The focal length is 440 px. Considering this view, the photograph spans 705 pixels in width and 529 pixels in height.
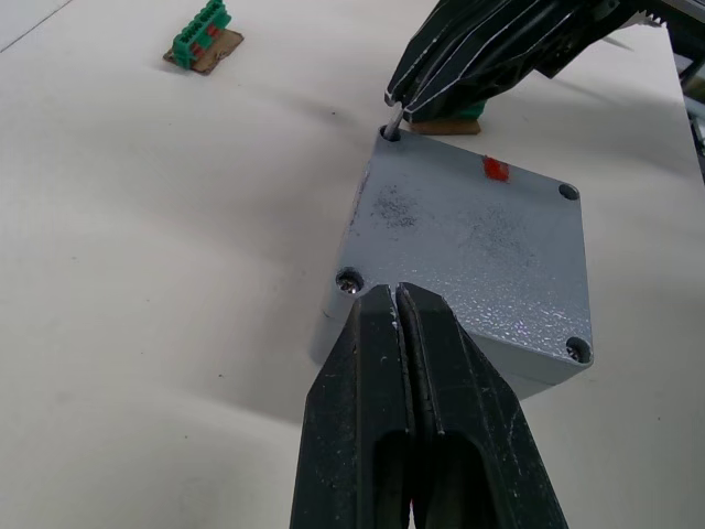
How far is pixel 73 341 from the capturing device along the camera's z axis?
0.473 ft

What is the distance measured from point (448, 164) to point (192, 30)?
16.3 centimetres

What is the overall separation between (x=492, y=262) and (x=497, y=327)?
0.022 meters

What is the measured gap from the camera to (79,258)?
161mm

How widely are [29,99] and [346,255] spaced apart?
17.8cm

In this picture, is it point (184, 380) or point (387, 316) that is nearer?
point (387, 316)

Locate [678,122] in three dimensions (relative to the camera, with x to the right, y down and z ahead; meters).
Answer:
(0.224, -0.097, 0.297)

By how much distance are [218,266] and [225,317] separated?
0.073ft

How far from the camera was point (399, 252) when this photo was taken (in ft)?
0.415

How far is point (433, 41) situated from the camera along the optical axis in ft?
0.440

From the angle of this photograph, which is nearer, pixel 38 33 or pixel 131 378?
pixel 131 378

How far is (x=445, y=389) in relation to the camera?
0.202 ft

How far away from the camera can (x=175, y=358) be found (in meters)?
0.145

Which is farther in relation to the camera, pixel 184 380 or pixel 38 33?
pixel 38 33

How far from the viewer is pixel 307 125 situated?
0.219m

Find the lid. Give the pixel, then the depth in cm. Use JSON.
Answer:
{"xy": [468, 243], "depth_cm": 13.2}

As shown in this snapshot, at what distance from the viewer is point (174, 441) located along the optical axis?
0.439 ft

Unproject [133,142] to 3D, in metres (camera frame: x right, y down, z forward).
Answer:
(-0.099, -0.054, 0.194)
